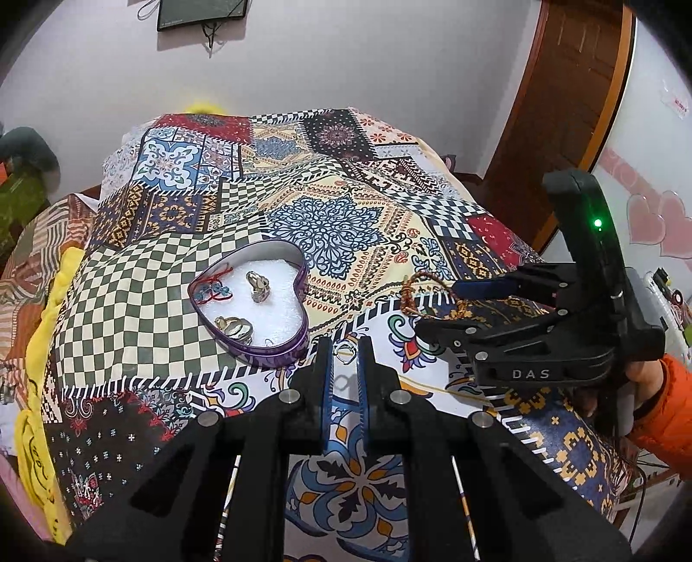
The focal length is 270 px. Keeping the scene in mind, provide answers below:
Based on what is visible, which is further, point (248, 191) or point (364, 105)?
point (364, 105)

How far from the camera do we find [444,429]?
0.061 m

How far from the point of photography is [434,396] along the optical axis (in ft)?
0.493

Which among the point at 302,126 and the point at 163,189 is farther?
the point at 302,126

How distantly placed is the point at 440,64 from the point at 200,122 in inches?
57.05

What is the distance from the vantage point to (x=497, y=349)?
4.76 inches

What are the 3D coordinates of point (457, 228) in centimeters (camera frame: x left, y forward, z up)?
(-13.9, 31.0, 6.3)

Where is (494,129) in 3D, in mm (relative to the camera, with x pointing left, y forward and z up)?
(-1173, 1639, 1189)

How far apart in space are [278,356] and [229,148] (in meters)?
0.490

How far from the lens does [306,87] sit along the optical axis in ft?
3.501

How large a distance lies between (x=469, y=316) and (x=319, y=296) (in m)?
0.131

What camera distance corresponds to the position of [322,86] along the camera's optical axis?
1.089 m

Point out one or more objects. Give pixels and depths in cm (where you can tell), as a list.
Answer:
- purple heart-shaped tin (299, 342): 17.7 cm
- red-and-blue charm (212, 293): 19.7 cm
- wooden door (562, 108)
- small silver ring (344, 352)
- yellow cloth (43, 324)

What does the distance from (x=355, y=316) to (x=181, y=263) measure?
17.9 cm

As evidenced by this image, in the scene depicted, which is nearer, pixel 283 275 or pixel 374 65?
pixel 283 275

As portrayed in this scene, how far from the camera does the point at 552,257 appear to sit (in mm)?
998

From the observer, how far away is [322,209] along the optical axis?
0.304 m

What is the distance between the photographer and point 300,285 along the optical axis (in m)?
0.202
